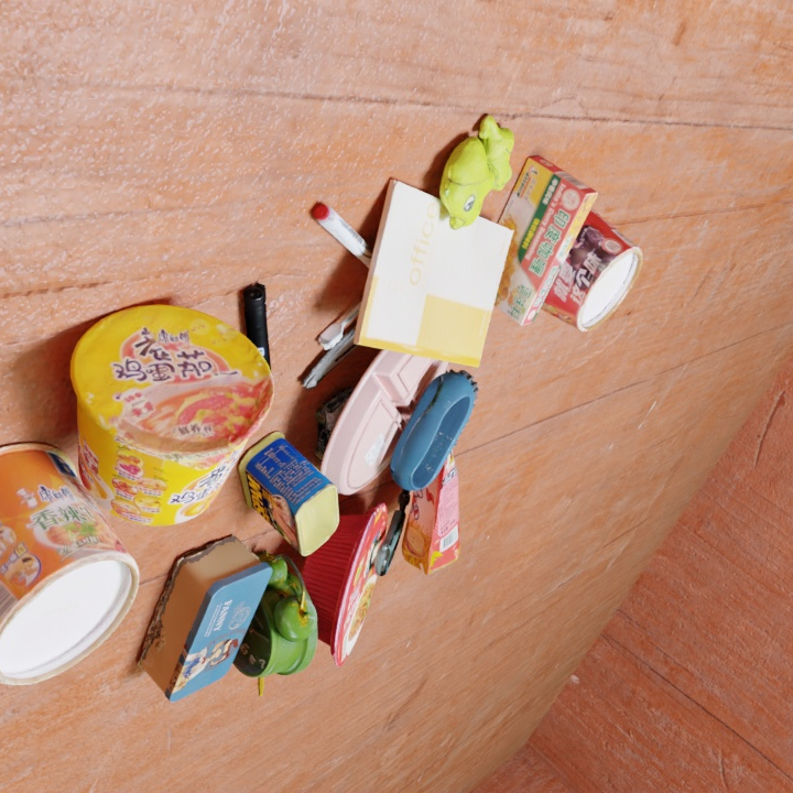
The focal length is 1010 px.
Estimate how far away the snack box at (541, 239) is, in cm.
103.9
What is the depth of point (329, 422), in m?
1.02
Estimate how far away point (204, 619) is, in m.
1.00
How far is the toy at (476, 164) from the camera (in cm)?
91.3
